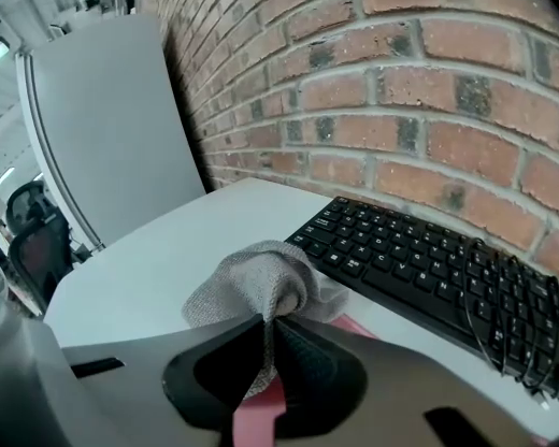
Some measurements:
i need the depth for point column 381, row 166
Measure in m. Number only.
0.197
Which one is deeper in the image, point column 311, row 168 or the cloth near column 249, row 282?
point column 311, row 168
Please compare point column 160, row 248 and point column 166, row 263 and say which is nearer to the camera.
point column 166, row 263
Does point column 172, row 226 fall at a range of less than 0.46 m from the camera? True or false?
true
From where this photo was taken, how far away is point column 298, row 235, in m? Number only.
0.176
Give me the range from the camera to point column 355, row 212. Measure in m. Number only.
0.190
